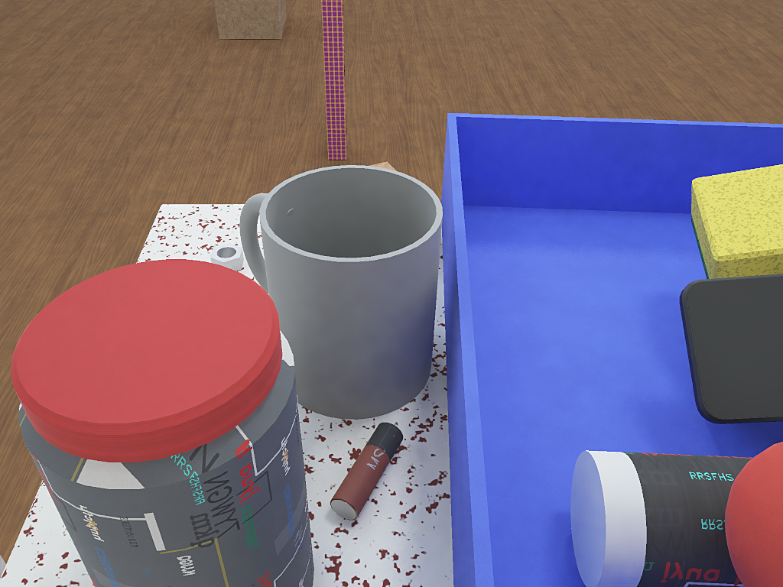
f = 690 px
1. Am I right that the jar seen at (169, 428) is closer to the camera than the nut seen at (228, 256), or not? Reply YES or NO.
YES.
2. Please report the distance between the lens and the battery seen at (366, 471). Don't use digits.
Thirty-two centimetres.
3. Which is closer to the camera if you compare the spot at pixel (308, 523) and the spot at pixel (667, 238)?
The spot at pixel (308, 523).
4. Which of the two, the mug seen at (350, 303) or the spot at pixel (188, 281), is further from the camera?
The mug seen at (350, 303).
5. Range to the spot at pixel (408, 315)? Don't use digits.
Thirty-three centimetres.
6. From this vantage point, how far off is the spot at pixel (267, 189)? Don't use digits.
One hundred seventy-five centimetres.
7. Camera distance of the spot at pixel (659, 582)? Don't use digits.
Twenty-six centimetres.
